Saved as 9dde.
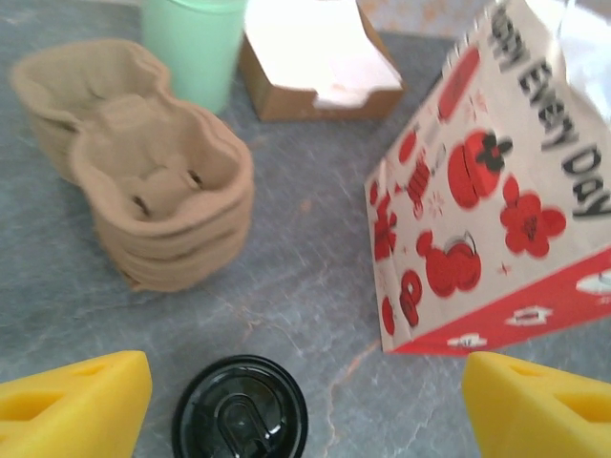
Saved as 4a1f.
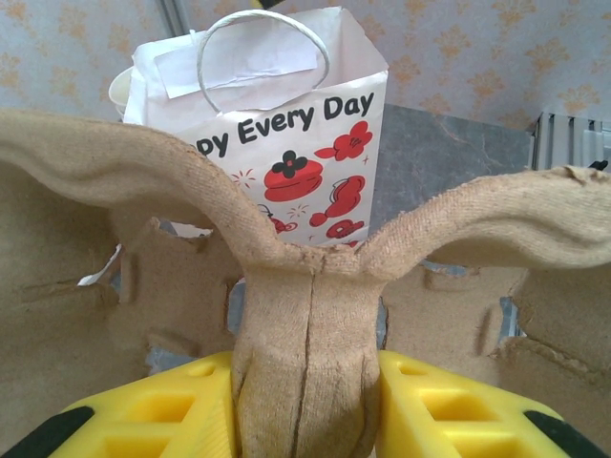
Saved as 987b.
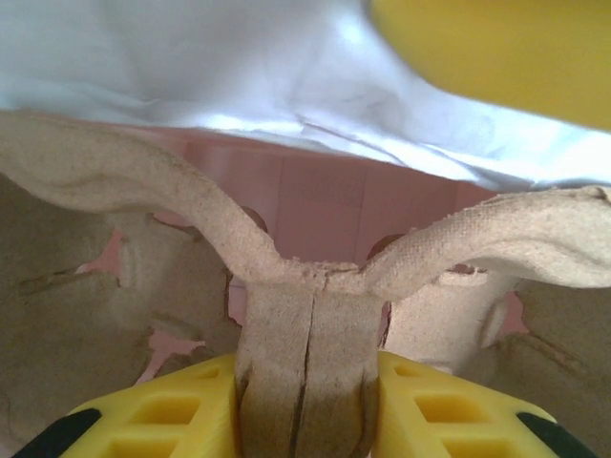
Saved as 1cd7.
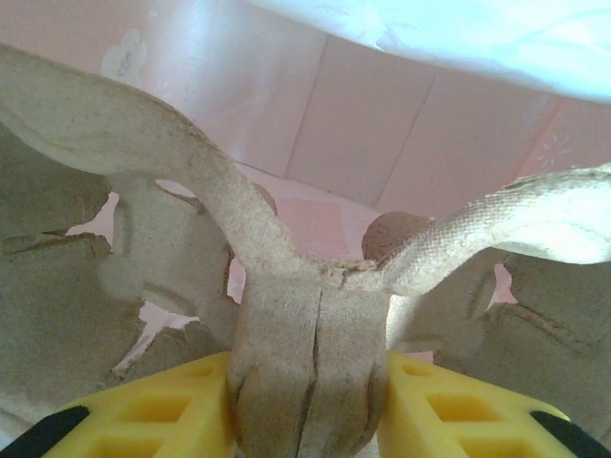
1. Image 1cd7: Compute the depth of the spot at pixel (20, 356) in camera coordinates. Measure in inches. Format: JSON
{"result_in": 3.9}
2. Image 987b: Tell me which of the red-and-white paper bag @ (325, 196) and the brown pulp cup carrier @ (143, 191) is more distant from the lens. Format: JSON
{"result": "red-and-white paper bag"}
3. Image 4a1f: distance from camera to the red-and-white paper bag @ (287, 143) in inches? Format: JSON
{"result_in": 12.1}
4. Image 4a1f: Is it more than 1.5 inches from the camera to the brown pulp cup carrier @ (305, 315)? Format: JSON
{"result": true}
